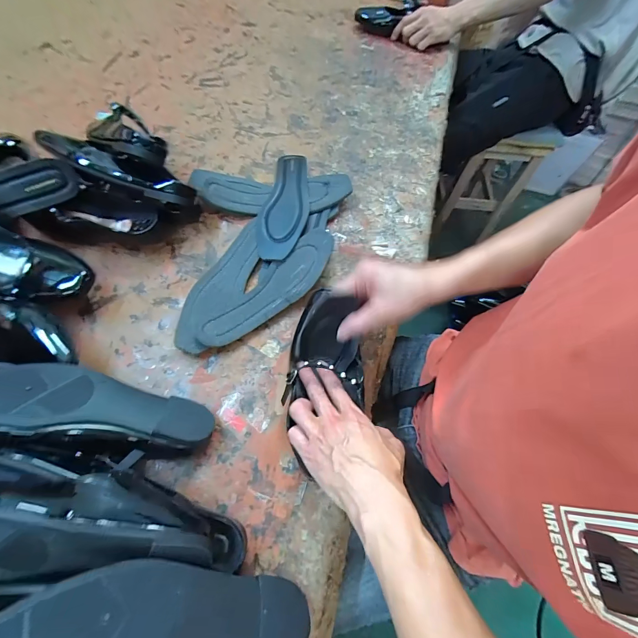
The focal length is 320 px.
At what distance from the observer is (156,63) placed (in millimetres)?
718

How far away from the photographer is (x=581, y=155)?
1483 mm

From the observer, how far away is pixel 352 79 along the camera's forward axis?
718mm

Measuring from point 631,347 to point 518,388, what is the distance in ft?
0.301

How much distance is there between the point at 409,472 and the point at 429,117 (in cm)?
68.4

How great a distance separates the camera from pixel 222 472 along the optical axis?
0.376 meters

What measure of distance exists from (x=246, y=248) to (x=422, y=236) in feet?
0.933

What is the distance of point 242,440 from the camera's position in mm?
392

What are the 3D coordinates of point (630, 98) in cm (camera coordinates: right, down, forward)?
(126.2, -89.5, 129.5)

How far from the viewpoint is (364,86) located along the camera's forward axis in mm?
710

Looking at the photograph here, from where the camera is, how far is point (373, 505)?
28.2 cm

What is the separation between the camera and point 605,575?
181 mm

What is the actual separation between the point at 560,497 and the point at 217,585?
0.278 meters

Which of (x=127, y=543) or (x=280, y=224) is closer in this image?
(x=127, y=543)

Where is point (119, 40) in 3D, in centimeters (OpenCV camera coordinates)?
(-45.1, -62.8, 72.2)

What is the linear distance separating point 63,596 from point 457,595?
28.2cm

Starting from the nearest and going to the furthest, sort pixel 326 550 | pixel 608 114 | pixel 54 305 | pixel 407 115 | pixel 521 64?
pixel 326 550 → pixel 54 305 → pixel 407 115 → pixel 521 64 → pixel 608 114

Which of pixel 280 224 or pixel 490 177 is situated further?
pixel 490 177

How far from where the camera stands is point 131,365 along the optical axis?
1.392 feet

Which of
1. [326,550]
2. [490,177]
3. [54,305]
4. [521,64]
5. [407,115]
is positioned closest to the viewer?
[326,550]

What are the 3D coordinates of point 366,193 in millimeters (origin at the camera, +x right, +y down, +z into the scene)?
(82, -220, 562)

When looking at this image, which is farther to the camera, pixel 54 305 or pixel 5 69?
pixel 5 69

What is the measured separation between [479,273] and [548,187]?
1.672m
